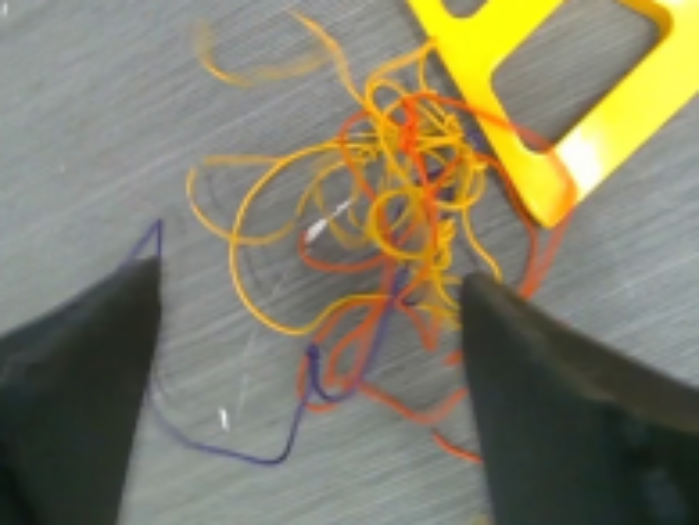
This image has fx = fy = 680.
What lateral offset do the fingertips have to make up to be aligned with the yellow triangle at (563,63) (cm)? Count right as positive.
9.2
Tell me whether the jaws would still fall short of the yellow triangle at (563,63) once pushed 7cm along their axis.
Yes
